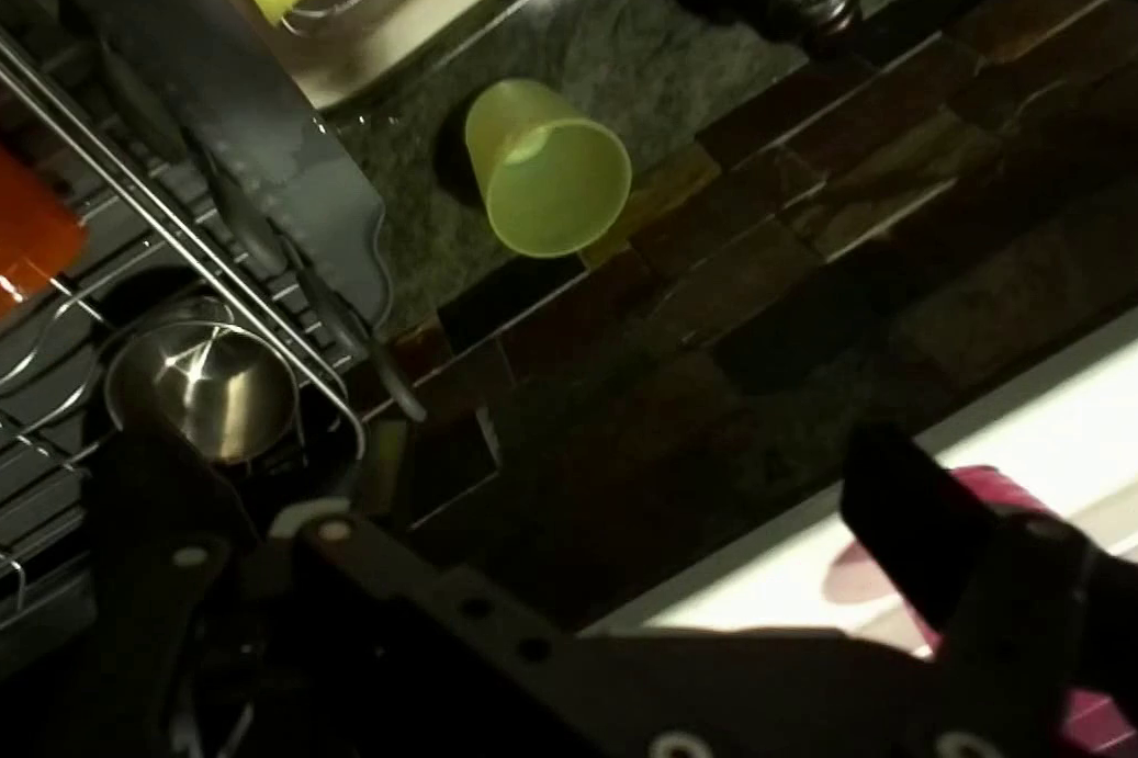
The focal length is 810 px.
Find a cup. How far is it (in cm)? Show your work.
Pixel: (552, 167)
Endpoints: (522, 79), (579, 248)
Apparent size = √((579 − 522)² + (248 − 79)²) = 178 px
Real size ≈ 9.5 cm
Distance from the camera = focal length × real size ÷ apparent size = 810 × 9.5 ÷ 178 = 43.2 cm
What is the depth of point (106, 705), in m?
0.08
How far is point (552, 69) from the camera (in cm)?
44.8
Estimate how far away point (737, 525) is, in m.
0.33
